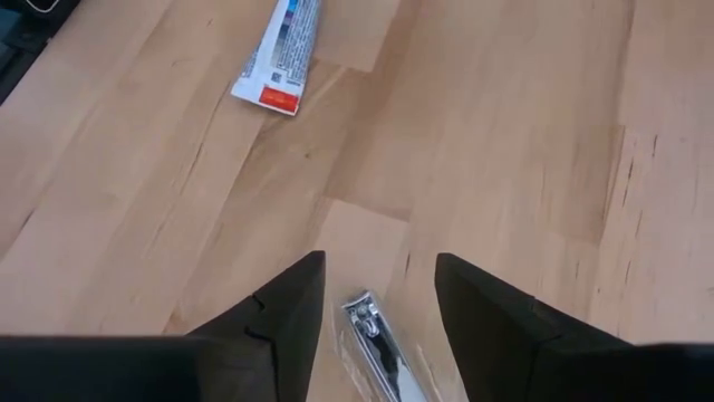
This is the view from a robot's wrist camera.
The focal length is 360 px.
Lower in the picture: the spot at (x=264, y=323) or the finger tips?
In the picture, the spot at (x=264, y=323) appears lower than the finger tips.

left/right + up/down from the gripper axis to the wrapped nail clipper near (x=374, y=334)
The gripper should go 0.1 inches to the left and 2.0 inches down.

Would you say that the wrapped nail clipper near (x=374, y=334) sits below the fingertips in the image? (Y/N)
Y.

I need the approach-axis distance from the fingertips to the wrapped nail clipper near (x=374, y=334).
1.1 inches more.

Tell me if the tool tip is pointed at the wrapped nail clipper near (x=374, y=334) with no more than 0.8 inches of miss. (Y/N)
N.

